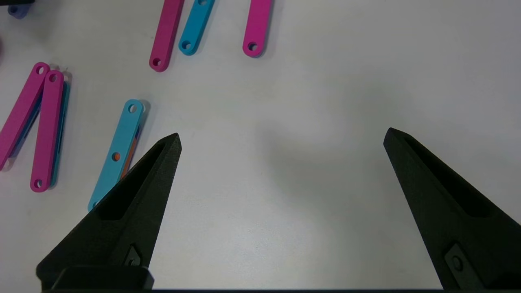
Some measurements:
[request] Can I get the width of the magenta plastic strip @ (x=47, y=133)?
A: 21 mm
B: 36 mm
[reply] A
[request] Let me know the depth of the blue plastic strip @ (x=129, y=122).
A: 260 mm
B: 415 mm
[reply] A
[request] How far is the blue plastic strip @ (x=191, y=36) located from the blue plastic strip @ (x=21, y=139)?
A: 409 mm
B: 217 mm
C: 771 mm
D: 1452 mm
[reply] B
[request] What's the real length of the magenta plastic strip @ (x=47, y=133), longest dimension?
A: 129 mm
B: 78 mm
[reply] A
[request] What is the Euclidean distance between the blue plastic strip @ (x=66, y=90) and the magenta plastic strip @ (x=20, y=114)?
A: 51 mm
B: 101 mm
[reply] A
